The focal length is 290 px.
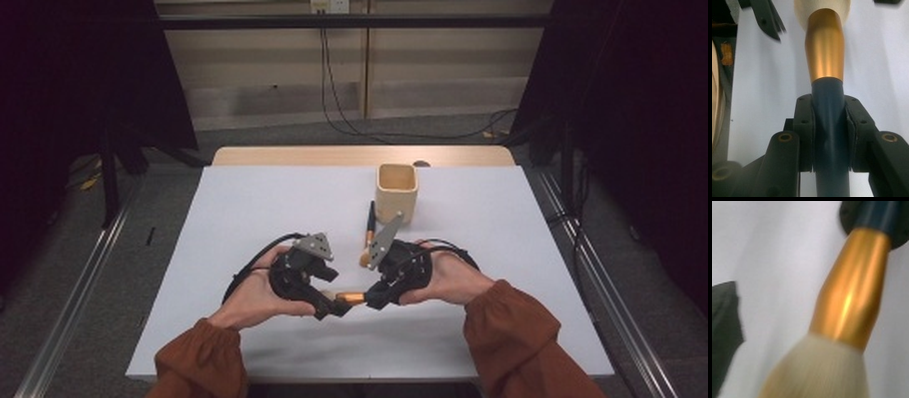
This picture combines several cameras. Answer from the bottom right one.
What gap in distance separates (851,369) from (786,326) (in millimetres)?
91

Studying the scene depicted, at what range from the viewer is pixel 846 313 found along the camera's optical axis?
103 millimetres

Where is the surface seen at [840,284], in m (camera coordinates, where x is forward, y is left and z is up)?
(0.105, -0.011, 0.006)

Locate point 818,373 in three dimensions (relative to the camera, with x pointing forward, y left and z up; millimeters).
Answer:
(98, -3, -25)

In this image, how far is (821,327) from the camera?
0.345ft

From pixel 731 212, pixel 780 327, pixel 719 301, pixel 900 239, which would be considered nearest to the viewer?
pixel 719 301

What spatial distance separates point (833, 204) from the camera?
222 mm

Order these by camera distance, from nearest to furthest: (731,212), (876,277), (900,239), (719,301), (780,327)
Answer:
(719,301), (876,277), (900,239), (780,327), (731,212)

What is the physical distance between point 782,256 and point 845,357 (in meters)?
0.116

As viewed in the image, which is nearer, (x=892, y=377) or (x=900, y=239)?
(x=900, y=239)

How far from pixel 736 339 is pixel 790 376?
0.022m

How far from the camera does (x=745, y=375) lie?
0.168 metres

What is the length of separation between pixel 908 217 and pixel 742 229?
118 mm

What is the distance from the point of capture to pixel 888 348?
19.1 centimetres

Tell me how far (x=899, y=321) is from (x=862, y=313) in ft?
0.342

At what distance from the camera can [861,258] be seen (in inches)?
4.47

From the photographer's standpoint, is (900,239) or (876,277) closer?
(876,277)

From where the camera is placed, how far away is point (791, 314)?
0.185 meters

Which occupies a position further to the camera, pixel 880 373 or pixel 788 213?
pixel 788 213

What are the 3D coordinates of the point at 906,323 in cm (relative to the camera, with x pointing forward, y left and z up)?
(19.9, -6.7, -1.7)

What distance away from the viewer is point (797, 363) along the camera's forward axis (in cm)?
9.9

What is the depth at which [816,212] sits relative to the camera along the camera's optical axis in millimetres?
216

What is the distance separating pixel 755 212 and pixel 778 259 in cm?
4.1
